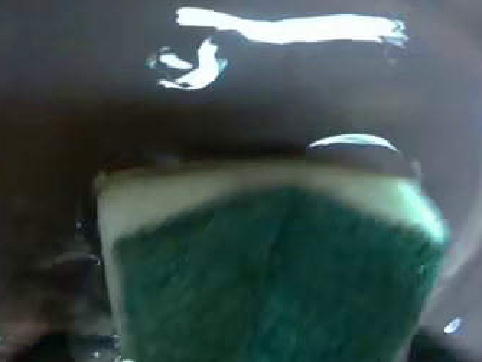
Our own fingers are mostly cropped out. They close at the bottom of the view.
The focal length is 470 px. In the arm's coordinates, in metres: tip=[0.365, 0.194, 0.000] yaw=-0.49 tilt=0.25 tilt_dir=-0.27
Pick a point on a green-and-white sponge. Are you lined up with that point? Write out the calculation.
Green-and-white sponge: pixel (273, 294)
Spot straight below the gripper: (233, 345)
Gap right in the picture ≈ 0.005 m
Gap up in the picture ≈ 0.015 m
Picture right, in the arm's axes = (cos(yaw), sin(yaw)) = (cos(-0.49), sin(-0.49)) = (0.882, -0.471)
Picture up, in the arm's axes = (-sin(yaw), cos(yaw)) = (0.471, 0.882)
Move = gap right · picture right + gap up · picture up = 0.005 · (0.882, -0.471) + 0.015 · (0.471, 0.882) = (0.011, 0.011) m
New position = tip + move = (0.365, 0.194) + (0.011, 0.011) = (0.376, 0.205) m
Length of the move = √(0.011² + 0.011²) = 0.016 m
Lined up (within 0.02 m)? 0.016 < 0.02, so yes
